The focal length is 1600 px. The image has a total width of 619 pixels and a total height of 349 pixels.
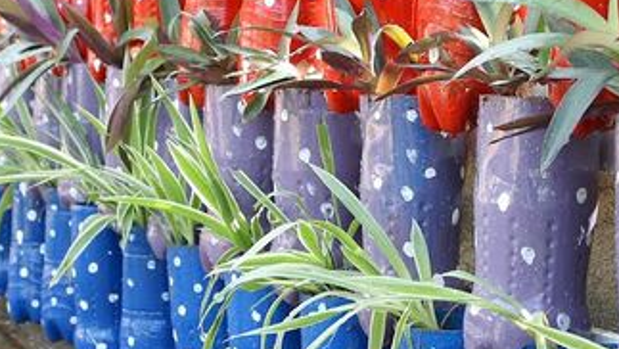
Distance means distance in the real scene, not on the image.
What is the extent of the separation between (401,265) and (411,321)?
0.22ft

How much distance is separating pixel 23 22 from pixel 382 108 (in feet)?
3.48

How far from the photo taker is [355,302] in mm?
1631

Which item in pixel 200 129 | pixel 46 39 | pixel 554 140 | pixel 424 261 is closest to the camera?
pixel 554 140

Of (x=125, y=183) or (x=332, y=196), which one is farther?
(x=125, y=183)

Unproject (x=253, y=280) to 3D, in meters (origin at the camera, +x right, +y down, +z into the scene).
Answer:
(-0.06, 0.12, 1.85)

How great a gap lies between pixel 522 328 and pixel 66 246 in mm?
1453

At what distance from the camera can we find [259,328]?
77.4 inches

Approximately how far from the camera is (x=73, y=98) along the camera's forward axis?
2915 millimetres

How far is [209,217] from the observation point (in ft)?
7.06

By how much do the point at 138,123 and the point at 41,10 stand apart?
0.37m

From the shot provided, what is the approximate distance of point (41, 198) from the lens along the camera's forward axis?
10.4ft

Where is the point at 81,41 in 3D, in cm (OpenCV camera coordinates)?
(-39, -23, 282)

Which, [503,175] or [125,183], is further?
[125,183]

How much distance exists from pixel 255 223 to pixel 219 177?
12 cm

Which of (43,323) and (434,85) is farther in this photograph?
(43,323)

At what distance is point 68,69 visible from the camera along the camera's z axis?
2.96m

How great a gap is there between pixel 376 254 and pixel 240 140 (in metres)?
0.47

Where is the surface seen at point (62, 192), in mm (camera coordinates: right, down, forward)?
(-434, 31, 2876)

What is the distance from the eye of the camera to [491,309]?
1557mm

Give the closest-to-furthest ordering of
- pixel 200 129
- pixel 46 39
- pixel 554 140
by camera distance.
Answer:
pixel 554 140 → pixel 200 129 → pixel 46 39

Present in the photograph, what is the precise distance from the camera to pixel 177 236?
7.74ft

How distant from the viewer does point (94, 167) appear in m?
2.64
